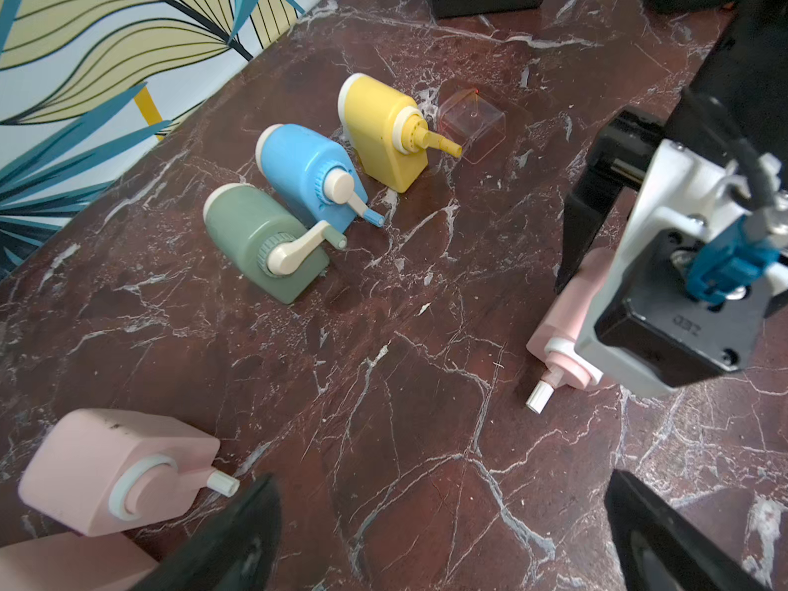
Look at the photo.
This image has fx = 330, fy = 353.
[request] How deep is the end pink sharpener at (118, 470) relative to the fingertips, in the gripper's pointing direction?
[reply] 7.2 centimetres
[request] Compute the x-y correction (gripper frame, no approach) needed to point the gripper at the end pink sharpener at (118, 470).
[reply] left by 19.5 centimetres; down by 9.0 centimetres
